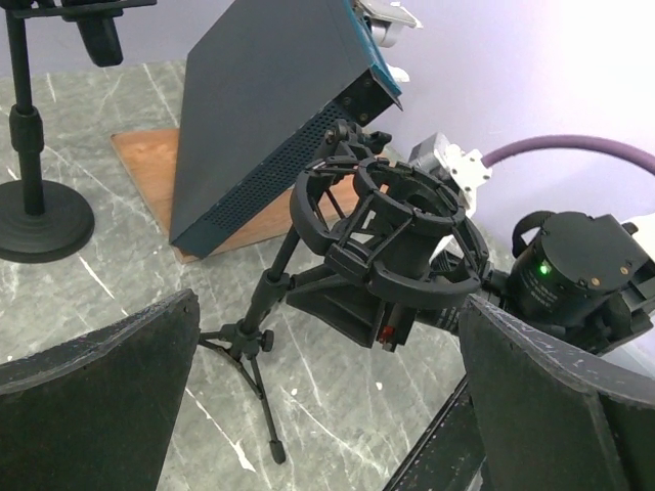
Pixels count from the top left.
The side-to-side move that centers the gripper on the black microphone near (96,25) is 0.153 m left.
For the fingertips to be even with the black microphone near (96,25), the arm must advance 0.200 m.
